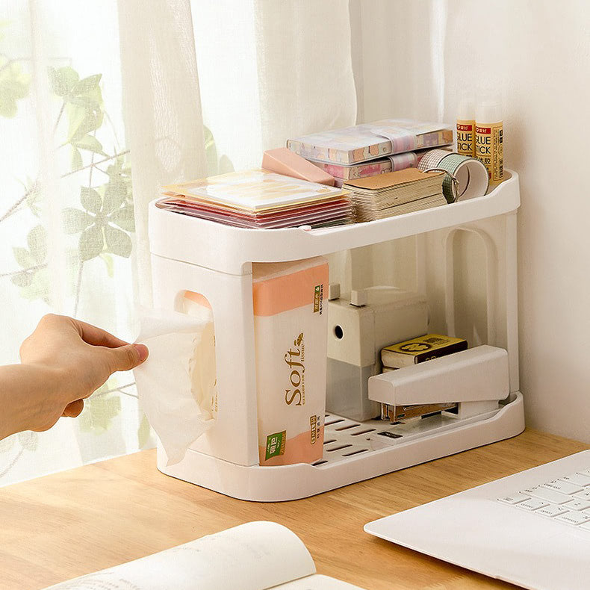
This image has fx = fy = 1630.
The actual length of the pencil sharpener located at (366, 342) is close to 0.13 m.
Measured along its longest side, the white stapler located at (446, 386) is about 0.13 m.
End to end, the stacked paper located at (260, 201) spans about 0.17 m.
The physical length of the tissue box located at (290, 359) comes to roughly 0.17 m.
